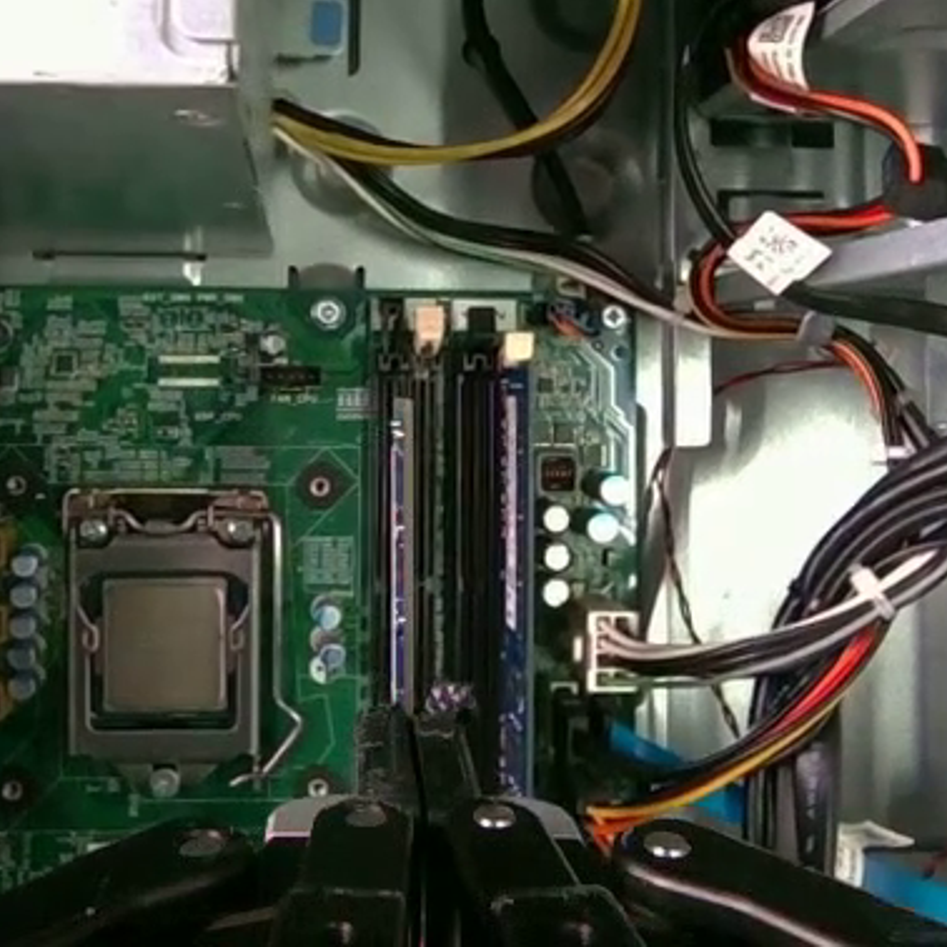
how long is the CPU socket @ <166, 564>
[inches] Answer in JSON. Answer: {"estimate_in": 2.6}
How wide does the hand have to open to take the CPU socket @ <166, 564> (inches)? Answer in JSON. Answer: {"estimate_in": 1.7}
